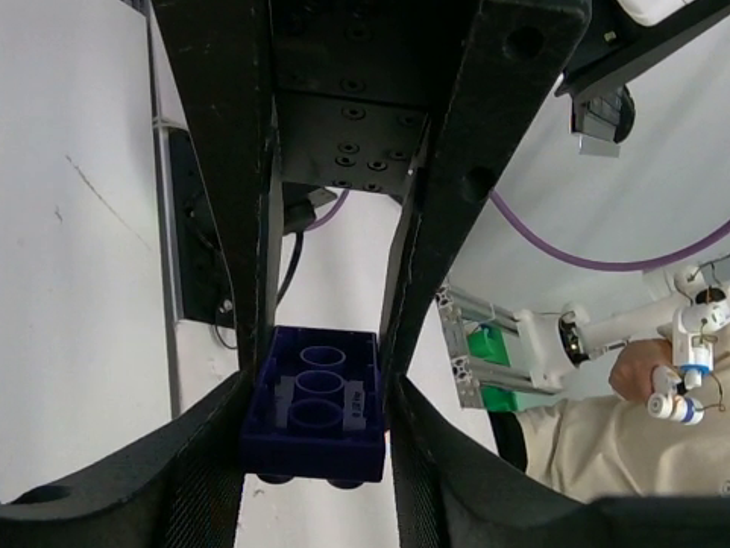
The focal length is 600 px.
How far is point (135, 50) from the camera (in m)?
0.58
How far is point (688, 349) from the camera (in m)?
0.92
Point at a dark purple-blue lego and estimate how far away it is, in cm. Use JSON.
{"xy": [316, 419], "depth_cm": 13.4}
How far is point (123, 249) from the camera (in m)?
0.48
